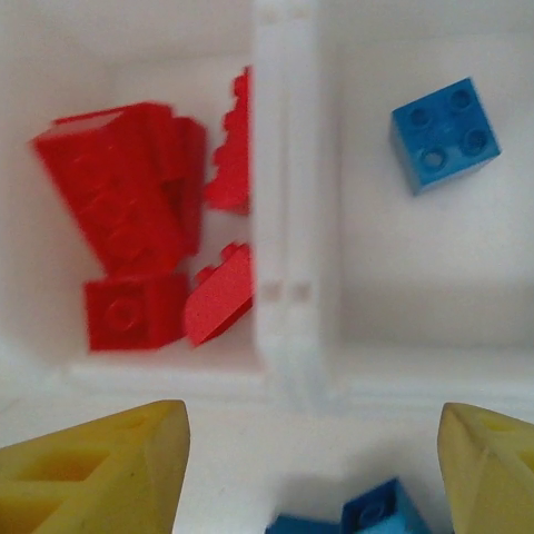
[request] Distance between end-effector fingertips and the divider at (283, 221)?
[reply] About 6.5 centimeters straight-line.
